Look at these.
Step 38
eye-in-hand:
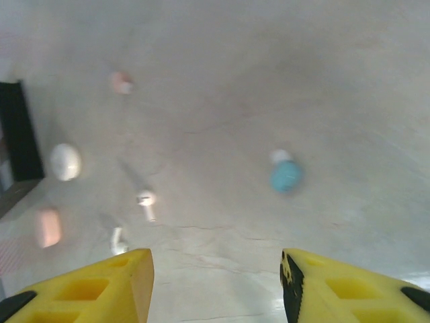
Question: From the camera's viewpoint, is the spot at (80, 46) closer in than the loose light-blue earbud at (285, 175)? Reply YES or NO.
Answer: NO.

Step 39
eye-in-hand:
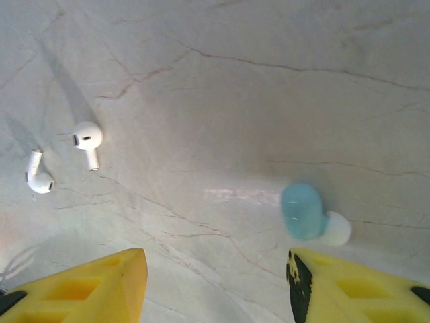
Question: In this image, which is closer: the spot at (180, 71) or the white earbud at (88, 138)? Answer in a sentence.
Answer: The spot at (180, 71) is nearer the lens.

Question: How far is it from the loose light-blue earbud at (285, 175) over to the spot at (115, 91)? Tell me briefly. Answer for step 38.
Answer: Around 21.1 centimeters, point to point.

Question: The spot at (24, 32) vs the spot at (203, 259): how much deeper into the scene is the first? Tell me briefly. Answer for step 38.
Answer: 19.3 centimeters more distance.

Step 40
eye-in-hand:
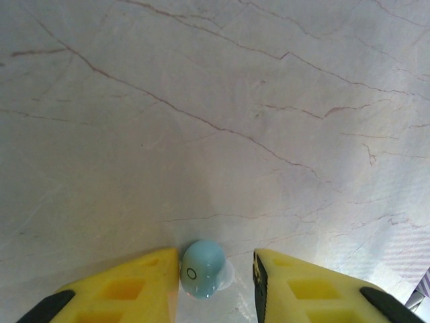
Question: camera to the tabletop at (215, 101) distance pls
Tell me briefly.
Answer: Looks like 7.7 centimeters.

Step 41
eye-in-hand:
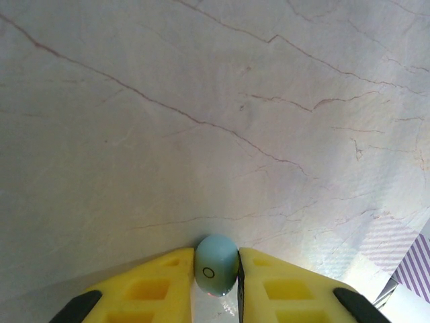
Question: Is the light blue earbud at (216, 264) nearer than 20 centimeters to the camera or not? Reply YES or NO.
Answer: YES.

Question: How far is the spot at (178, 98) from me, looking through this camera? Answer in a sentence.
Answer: It's about 6.4 centimeters away.

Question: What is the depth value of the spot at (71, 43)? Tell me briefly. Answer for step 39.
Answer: Looks like 14.1 centimeters.

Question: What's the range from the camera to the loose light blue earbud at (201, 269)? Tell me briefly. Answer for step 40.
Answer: 8.8 centimeters from the camera.

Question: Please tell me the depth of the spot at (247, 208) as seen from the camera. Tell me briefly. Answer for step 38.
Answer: Depth: 19.9 centimeters.

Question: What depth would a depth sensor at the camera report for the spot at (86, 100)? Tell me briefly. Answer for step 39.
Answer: 15.0 centimeters, roughly.

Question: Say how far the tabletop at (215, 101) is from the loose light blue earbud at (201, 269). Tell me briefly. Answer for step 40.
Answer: Close to 5.5 centimeters.

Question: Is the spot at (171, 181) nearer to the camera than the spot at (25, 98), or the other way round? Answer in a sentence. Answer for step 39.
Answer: That's the spot at (171, 181).

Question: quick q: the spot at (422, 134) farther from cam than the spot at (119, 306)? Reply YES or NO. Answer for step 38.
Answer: YES.

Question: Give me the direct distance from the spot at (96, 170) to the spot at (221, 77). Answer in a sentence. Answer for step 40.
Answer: It's about 4.2 centimeters.

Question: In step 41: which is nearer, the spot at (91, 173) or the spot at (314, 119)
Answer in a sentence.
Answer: The spot at (91, 173) is closest.

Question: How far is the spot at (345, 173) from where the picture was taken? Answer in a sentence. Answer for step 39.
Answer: Its depth is about 9.2 centimeters.

